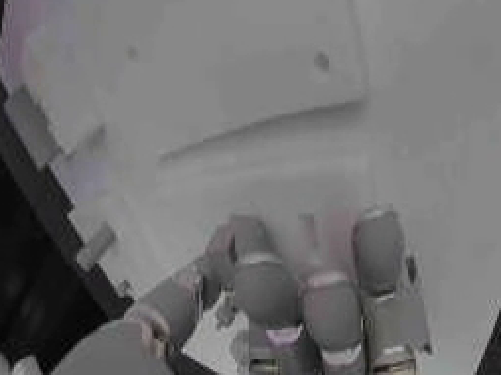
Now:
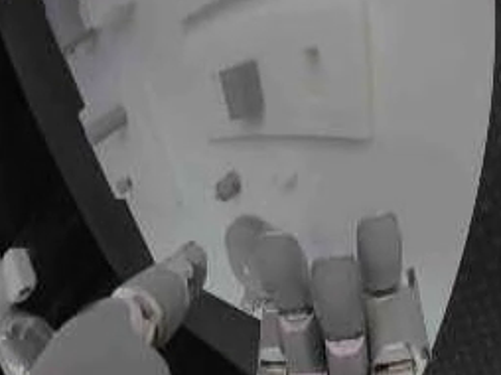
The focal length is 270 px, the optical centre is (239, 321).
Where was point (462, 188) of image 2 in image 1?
[472, 336]
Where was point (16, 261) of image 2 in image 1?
[27, 371]
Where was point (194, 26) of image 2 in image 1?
[171, 161]
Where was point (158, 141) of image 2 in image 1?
[152, 259]
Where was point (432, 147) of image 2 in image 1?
[443, 302]
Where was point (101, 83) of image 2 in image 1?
[85, 193]
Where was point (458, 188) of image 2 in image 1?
[468, 336]
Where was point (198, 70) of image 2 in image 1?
[182, 207]
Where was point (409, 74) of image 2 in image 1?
[421, 235]
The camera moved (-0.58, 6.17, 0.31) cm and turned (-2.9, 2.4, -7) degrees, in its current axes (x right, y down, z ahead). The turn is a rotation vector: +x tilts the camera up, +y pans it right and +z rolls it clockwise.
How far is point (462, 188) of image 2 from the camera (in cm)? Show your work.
Same point in image 1: (472, 336)
Lens distortion: too large to triangulate
Depth by eye ≈ 9.3 cm
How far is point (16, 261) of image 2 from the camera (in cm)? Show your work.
Same point in image 1: (27, 371)
Lens distortion: too large to triangulate
Depth by eye ≈ 24.4 cm
